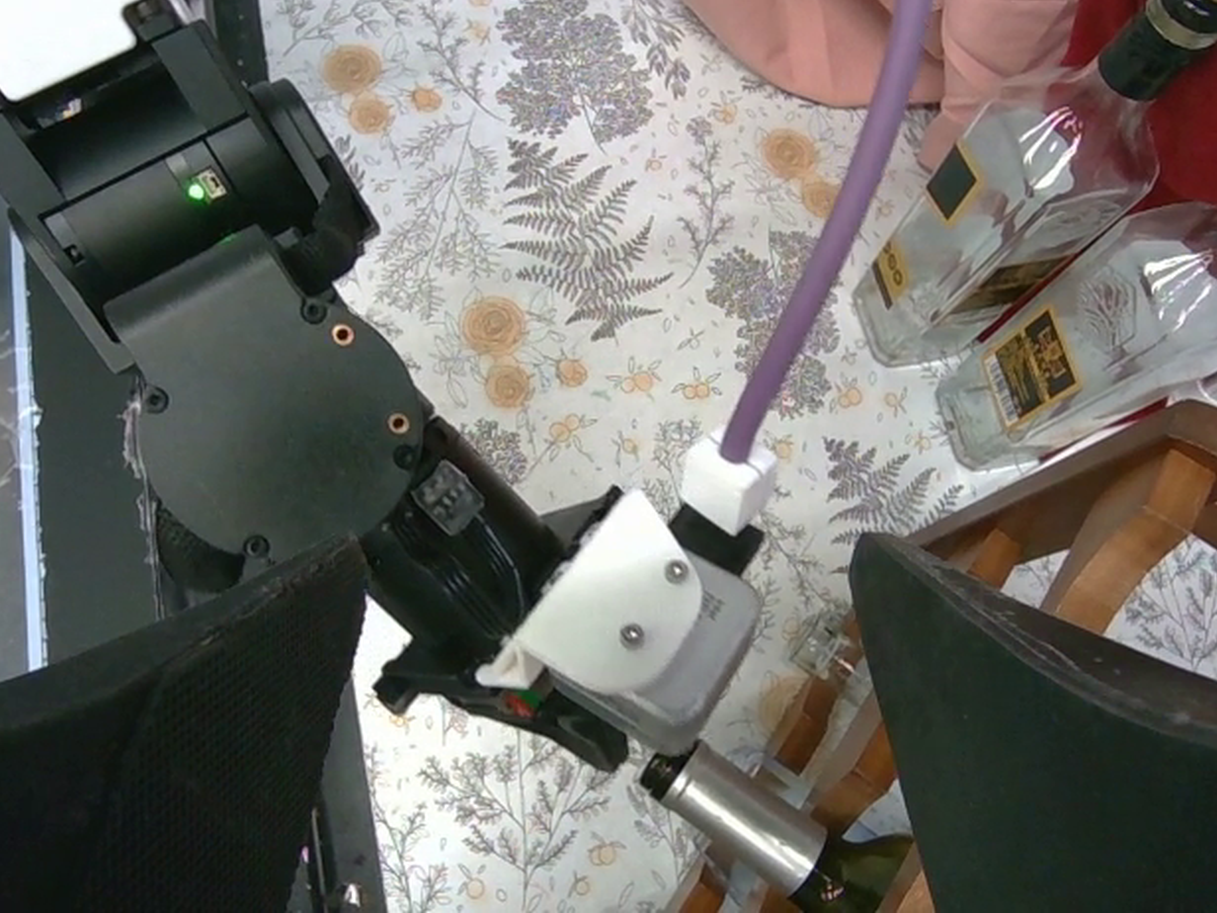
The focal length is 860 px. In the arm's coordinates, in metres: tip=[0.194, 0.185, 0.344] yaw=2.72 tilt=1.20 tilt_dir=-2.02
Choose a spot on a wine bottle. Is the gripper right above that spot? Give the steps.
Wine bottle: at (826, 872)
Going straight down, the gripper lands at: (595, 599)
Offset right in the picture ≈ 0.091 m
Offset up in the picture ≈ -0.078 m
Picture right, in the arm's axes = (cos(yaw), sin(yaw)) = (cos(2.72), sin(2.72)) = (-0.912, 0.409)
Picture up, in the arm's axes = (-sin(yaw), cos(yaw)) = (-0.409, -0.912)
Move = offset right × picture right + offset up × picture up = 0.091 × (-0.912, 0.409) + (-0.078) × (-0.409, -0.912) = (-0.051, 0.108) m
Target = tip + move = (0.194, 0.185) + (-0.051, 0.108) = (0.143, 0.293) m
Length of the move = √((-0.051)² + 0.108²) = 0.119 m
Lined up (within 0.02 m)? 0.119 ≥ 0.02, so no
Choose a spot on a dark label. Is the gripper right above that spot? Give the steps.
Dark label: at (1030, 364)
Going straight down, the gripper lands at: (595, 599)
Offset right in the picture ≈ 0.230 m
Offset up in the picture ≈ 0.149 m
Picture right, in the arm's axes = (cos(yaw), sin(yaw)) = (cos(2.72), sin(2.72)) = (-0.912, 0.409)
Picture up, in the arm's axes = (-sin(yaw), cos(yaw)) = (-0.409, -0.912)
Move = offset right × picture right + offset up × picture up = 0.230 × (-0.912, 0.409) + 0.149 × (-0.409, -0.912) = (-0.271, -0.042) m
Target = tip + move = (0.194, 0.185) + (-0.271, -0.042) = (-0.077, 0.143) m
Length of the move = √((-0.271)² + (-0.042)²) = 0.274 m
Lined up (within 0.02 m)? 0.274 ≥ 0.02, so no
